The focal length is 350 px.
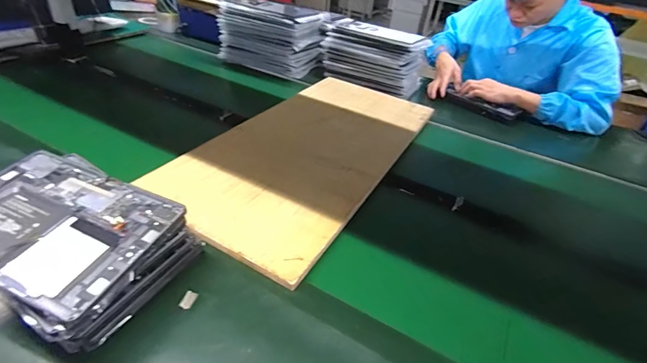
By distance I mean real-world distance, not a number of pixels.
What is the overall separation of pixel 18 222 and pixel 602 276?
2.841ft

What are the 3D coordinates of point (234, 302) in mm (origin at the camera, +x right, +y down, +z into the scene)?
(-116, 158, 455)

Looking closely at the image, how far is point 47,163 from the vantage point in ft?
1.575

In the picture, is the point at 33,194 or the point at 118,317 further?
the point at 33,194

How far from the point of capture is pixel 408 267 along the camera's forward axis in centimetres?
59.9

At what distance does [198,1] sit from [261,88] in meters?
0.435

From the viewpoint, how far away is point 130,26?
1.265m

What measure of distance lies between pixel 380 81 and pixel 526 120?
44.5 cm

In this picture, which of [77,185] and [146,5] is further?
[146,5]

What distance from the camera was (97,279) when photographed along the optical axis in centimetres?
36.0

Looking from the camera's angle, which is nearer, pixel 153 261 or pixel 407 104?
pixel 153 261

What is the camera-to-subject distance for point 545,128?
3.324 ft

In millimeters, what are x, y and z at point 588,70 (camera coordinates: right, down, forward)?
(767, -321, 1011)

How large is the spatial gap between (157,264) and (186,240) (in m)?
0.047

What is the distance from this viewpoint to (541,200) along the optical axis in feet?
2.542

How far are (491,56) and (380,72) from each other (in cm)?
47.5

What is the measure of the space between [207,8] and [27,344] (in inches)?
45.15

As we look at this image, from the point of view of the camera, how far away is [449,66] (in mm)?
1093

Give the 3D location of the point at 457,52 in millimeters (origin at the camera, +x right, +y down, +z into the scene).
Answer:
(501, -484, 1311)

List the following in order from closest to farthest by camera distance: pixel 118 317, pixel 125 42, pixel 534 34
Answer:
pixel 118 317 < pixel 534 34 < pixel 125 42

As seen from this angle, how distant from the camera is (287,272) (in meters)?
0.482

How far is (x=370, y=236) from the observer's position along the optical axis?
647 millimetres

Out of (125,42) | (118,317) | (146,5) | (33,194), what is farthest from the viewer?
(146,5)
